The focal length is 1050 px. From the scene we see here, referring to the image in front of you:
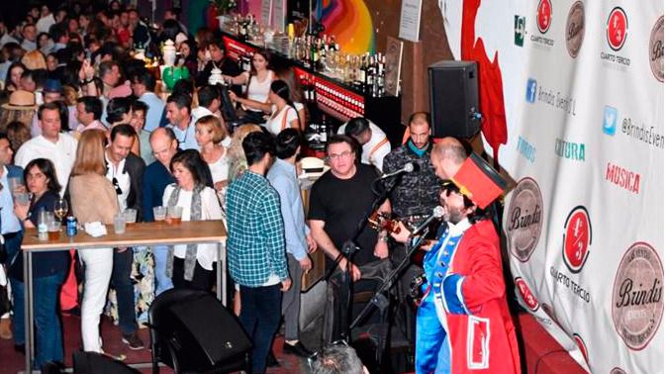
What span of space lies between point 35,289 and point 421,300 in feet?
6.98

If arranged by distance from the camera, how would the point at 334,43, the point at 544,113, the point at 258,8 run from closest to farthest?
the point at 544,113, the point at 334,43, the point at 258,8

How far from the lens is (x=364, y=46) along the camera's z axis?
32.4 feet

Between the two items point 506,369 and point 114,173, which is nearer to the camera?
point 506,369

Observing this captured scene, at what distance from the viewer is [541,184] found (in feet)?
18.3

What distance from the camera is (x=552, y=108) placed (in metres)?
5.45

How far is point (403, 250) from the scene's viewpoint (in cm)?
624

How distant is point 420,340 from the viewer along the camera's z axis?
15.6ft

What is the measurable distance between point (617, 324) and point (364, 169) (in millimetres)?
1725

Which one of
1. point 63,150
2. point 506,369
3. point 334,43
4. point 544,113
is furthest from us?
point 334,43

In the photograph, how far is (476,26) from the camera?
6957 millimetres

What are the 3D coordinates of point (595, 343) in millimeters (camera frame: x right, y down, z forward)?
(1235, 738, 4945)

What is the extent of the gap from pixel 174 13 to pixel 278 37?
5.29 meters

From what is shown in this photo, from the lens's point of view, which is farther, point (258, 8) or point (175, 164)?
point (258, 8)

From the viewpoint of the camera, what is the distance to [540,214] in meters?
5.57

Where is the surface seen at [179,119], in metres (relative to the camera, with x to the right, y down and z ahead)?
(-1.07, -0.47, 7.29)

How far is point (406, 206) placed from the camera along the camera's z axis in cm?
634

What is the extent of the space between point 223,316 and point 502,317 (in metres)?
1.39

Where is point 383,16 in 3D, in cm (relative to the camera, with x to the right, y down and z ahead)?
(45, -153, 941)

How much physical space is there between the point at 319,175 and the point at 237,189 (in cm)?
149

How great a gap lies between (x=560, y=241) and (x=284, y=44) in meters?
6.68

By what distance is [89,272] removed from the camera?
225 inches
